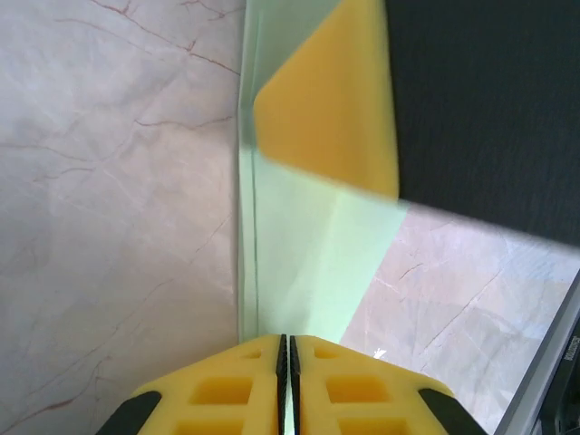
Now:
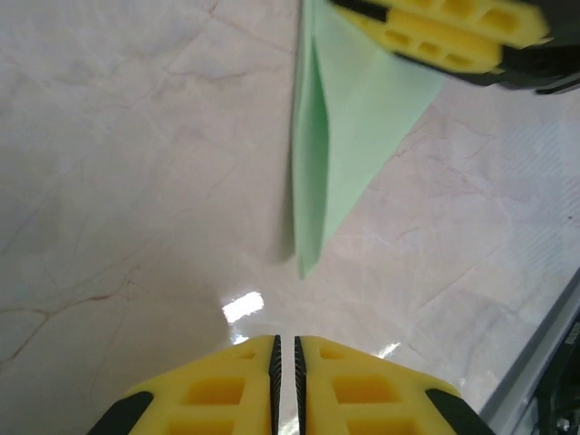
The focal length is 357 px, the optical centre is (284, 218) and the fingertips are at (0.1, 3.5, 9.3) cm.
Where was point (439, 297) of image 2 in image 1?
[443, 333]
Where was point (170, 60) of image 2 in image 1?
[142, 109]
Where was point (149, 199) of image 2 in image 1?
[120, 276]
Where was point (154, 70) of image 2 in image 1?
[122, 122]
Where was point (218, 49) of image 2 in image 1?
[199, 91]
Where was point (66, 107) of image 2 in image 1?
[11, 177]
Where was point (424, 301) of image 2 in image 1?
[429, 340]
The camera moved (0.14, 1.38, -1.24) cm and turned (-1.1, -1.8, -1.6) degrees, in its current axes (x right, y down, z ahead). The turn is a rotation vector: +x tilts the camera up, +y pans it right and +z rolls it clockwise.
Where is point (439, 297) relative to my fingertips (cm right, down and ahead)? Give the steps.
Match in image 1: (443, 333)
Lens distortion: small
Corrected for the turn = (443, 333) rotated by (1.1, 1.8, 1.6) degrees = (452, 332)
Parallax in y = 332 − 297 = 35 px
Pixels from centre = 332 − 218 = 114 px
Depth = (focal length × move down − pixels from centre × move ahead) / parallax = (357 × 1.38 − 114 × (-1.24)) / 35 = (492.66 − (-141.36)) / 35 = 634.02 / 35 = 18.1 cm
Right of the camera = (x − centre x) × depth / focal length = (439 − 284) × 18.1 / 357 = 7.9 cm
Down from the camera = (y − centre y) × depth / focal length = (297 − 218) × 18.1 / 357 = 4.0 cm
Offset = (right, down, depth) − fingertips = (7.9, 4.0, 18.1) − (0.1, 3.5, 9.3) = (7.8, 0.5, 8.8) cm
Would closing now pinch that exact spot? no
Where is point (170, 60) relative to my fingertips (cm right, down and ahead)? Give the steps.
Match in image 1: (142, 109)
Lens distortion: small
Corrected for the turn = (142, 109) rotated by (1.1, 1.8, 1.6) degrees = (157, 99)
Parallax in y = 99 − 60 = 39 px
Pixels from centre = 99 − 218 = -119 px
Depth = (focal length × move down − pixels from centre × move ahead) / parallax = (357 × 1.38 − (-119) × (-1.24)) / 39 = (492.66 − 147.56) / 39 = 345.1 / 39 = 8.8 cm
Right of the camera = (x − centre x) × depth / focal length = (170 − 284) × 8.8 / 357 = -2.8 cm
Down from the camera = (y − centre y) × depth / focal length = (60 − 218) × 8.8 / 357 = -3.9 cm
Offset = (right, down, depth) − fingertips = (-2.8, -3.9, 8.8) − (0.1, 3.5, 9.3) = (-2.9, -7.4, -0.5) cm
Would closing now pinch that exact spot? no
